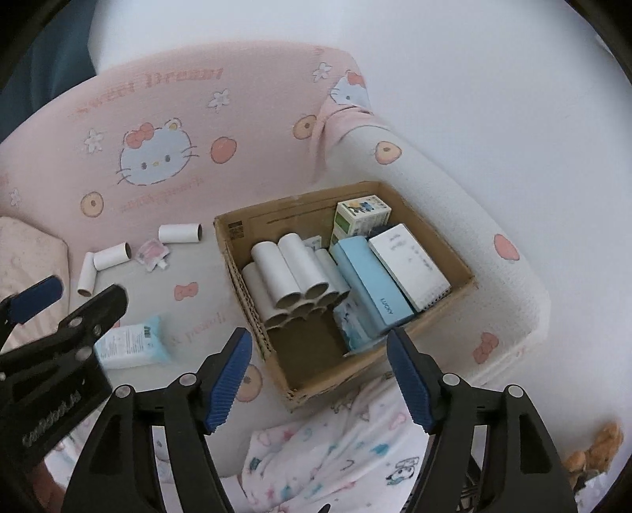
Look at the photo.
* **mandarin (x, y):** not found
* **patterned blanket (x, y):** <335, 446>
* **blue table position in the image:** not found
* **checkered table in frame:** no
